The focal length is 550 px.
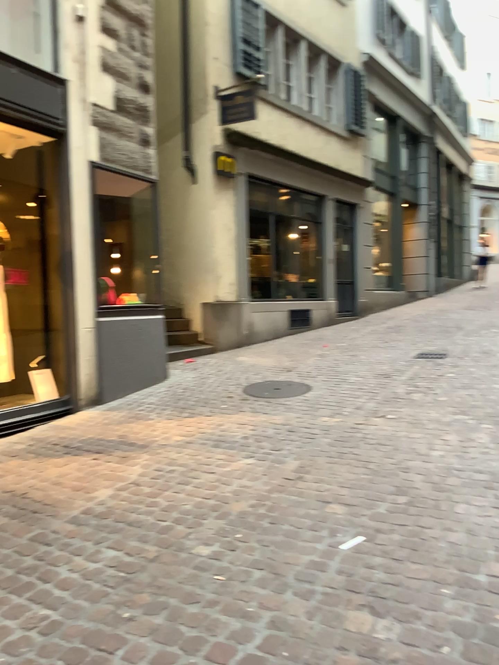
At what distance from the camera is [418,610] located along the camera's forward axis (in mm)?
1989

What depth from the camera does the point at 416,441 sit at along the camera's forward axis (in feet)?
12.3

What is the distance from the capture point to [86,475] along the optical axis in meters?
3.55

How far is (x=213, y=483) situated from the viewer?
3.31 metres

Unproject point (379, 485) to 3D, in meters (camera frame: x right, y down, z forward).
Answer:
(0.74, 0.90, 3.09)

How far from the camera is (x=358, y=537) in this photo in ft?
8.34

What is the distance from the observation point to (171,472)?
11.5 feet

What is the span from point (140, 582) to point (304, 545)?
2.43 feet

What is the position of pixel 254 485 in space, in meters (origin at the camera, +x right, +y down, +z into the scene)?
(0.04, 0.94, 3.24)

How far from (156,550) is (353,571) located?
2.99ft

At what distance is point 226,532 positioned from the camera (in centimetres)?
269

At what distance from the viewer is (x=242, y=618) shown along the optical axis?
6.68 ft

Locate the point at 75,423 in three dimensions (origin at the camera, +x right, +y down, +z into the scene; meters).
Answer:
(-1.50, 0.85, 4.77)

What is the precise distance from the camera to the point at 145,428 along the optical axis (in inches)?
177

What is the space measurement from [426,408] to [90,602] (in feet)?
10.3

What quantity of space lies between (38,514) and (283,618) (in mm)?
1640
